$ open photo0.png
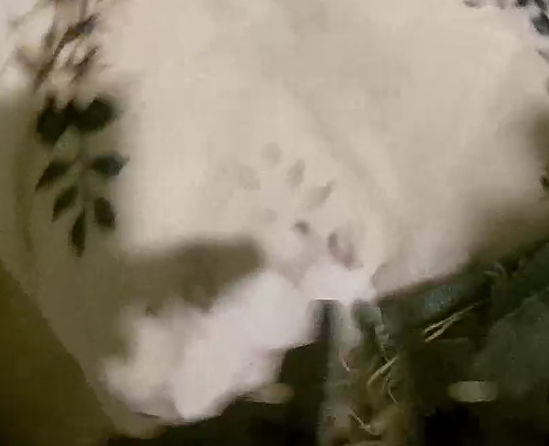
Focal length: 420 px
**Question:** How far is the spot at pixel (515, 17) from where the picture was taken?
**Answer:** About 7.6 inches from the camera.

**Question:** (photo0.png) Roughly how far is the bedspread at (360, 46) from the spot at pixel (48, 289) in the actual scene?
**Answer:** ~7.5 inches

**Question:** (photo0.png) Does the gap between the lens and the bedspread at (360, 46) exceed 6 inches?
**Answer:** Yep

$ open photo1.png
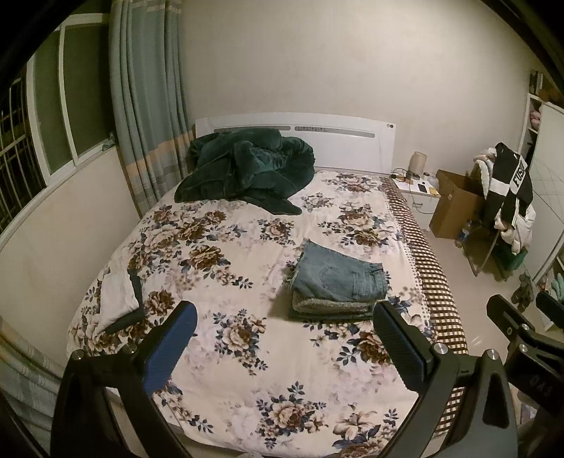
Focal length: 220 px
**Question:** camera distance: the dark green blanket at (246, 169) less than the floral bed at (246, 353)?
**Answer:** Nope

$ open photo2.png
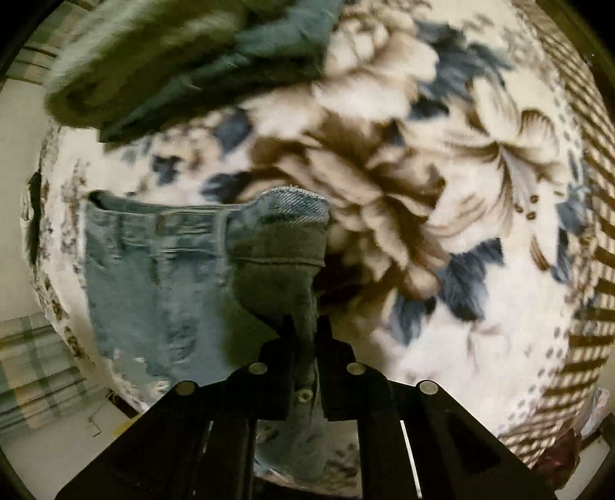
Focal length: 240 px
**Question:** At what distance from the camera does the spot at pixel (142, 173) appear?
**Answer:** 7.7 inches, roughly.

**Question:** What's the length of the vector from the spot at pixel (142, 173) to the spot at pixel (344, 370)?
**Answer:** It's about 10.2 inches.

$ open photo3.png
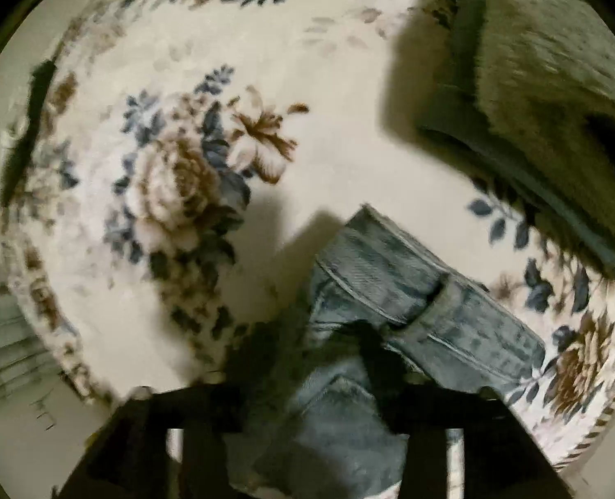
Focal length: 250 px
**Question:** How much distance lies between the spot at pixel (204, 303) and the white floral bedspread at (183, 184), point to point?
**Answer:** Estimated: 4.1 inches.

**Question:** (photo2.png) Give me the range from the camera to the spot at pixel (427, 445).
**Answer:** Roughly 1.6 inches.

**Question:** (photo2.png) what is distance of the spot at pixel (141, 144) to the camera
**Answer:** 8.0 inches from the camera.

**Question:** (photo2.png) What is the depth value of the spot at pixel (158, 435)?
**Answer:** Its depth is about 1.6 inches.

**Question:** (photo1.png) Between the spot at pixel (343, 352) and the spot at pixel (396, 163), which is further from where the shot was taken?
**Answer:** The spot at pixel (396, 163) is the farther one.

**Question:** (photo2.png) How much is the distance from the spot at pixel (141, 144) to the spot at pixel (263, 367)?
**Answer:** About 10.9 inches.

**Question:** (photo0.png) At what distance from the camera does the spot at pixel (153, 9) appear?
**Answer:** Roughly 7.5 inches.

